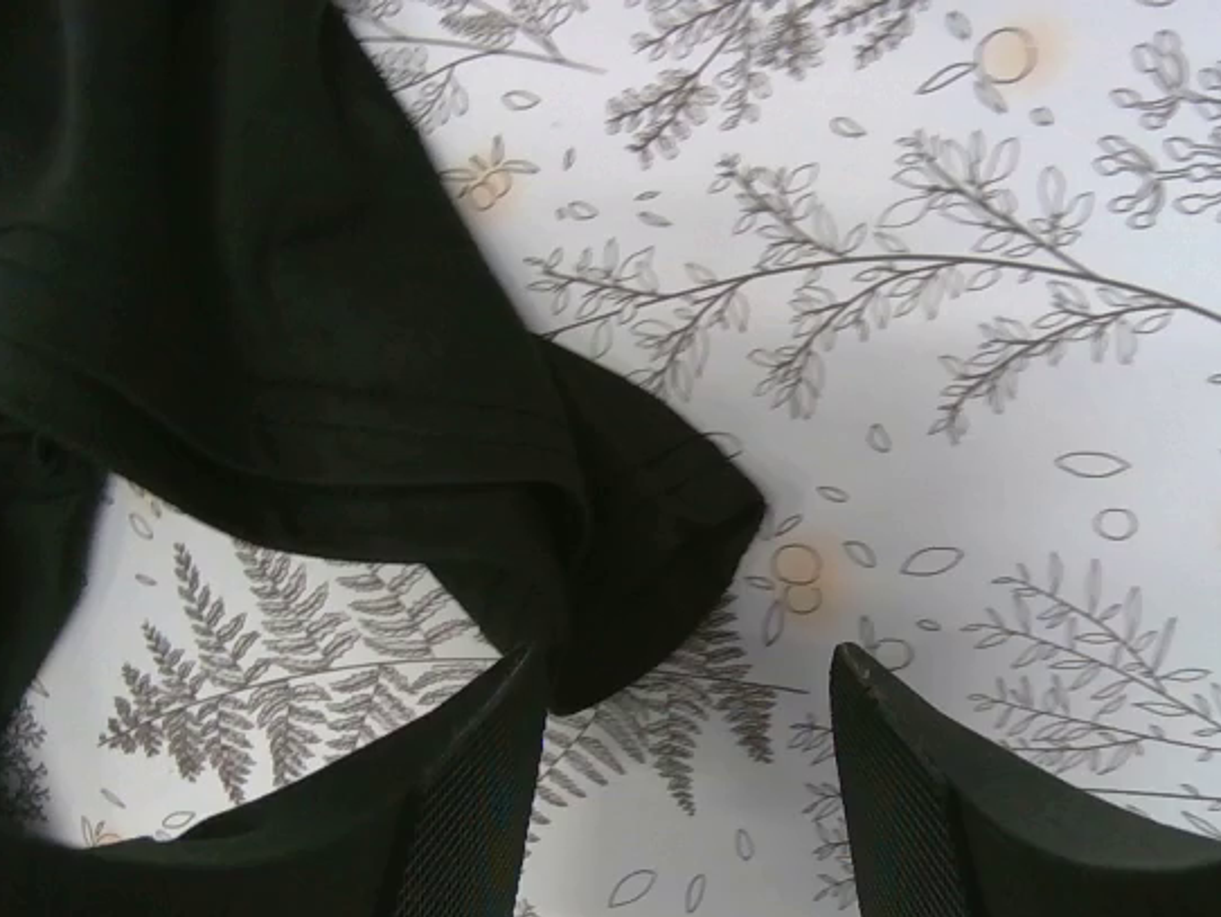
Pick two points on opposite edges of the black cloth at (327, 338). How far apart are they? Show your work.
Physical size ≈ 7.8 cm
Edge pixels: (227, 532), (423, 154)
Apparent size = √((423 - 227)² + (532 - 154)²) = 426 px
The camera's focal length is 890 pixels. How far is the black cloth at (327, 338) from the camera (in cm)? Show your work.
Distance from the camera = focal length · physical size / apparent size = 890 · 7.8 / 426 = 16.3 cm
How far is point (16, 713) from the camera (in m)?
0.209
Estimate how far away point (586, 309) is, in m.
0.167
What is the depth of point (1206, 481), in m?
0.149
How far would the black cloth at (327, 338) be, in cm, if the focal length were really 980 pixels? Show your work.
Distance from the camera = focal length · physical size / apparent size = 980 · 7.8 / 426 = 17.9 cm
